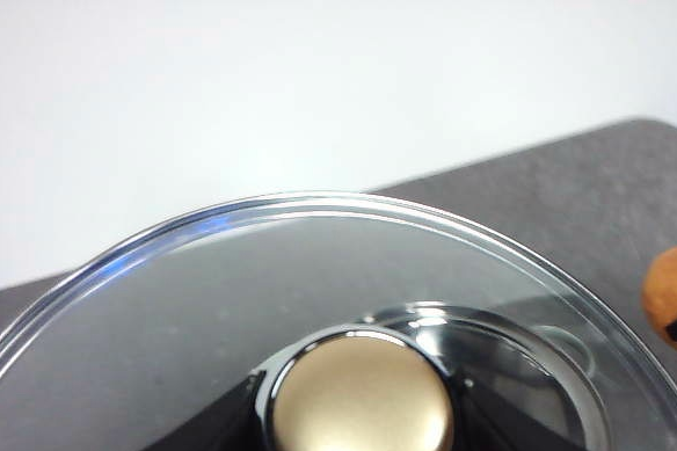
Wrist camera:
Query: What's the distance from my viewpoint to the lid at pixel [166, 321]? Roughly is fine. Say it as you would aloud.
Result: Nineteen centimetres.
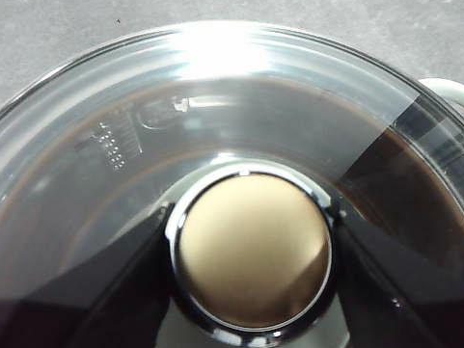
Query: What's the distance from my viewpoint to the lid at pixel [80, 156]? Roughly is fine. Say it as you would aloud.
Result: Eighteen centimetres.
